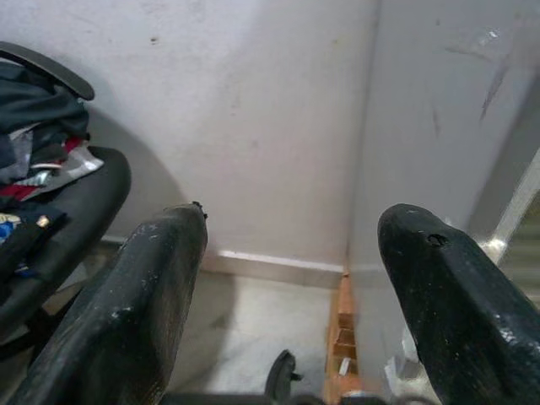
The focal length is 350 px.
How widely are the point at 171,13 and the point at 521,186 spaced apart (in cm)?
62.6

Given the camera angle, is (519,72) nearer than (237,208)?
Yes

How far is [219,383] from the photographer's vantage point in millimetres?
794

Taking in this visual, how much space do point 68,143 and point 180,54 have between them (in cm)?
26.4

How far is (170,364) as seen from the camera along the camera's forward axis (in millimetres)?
73

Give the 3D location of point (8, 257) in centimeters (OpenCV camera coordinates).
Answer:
(-35.6, 7.5, 45.4)

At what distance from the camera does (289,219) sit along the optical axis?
84.2 cm

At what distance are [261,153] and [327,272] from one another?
1.239 ft

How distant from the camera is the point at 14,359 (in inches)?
33.18

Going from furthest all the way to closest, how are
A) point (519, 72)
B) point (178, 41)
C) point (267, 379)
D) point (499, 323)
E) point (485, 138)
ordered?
point (267, 379)
point (178, 41)
point (485, 138)
point (519, 72)
point (499, 323)

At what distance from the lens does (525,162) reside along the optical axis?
178mm

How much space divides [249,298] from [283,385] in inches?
9.64

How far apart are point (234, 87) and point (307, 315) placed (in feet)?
1.965

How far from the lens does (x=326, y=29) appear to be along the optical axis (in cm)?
57.0

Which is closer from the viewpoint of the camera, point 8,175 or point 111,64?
point 8,175

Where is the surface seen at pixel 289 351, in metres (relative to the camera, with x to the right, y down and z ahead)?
(0.044, 0.368, 0.837)

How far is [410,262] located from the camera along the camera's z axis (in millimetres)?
83

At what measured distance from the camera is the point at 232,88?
2.204 ft

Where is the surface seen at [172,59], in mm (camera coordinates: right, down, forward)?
(-194, -278, 660)

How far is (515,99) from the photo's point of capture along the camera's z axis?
0.161 meters

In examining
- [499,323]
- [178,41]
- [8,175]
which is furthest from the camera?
[178,41]

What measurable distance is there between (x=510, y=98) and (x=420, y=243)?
133 millimetres

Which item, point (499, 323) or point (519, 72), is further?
point (519, 72)
